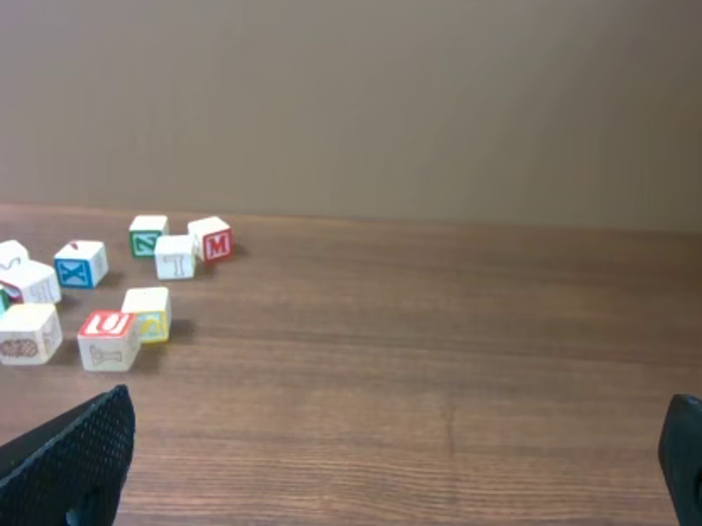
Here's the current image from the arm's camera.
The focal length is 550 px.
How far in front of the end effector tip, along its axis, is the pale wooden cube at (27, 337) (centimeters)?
22.9
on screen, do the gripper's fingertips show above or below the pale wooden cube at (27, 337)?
Below.
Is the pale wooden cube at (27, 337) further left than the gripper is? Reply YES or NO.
YES.
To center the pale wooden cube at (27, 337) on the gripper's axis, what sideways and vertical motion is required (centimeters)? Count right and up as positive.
-25.2, -15.5
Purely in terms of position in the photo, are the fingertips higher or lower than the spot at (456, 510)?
Higher.
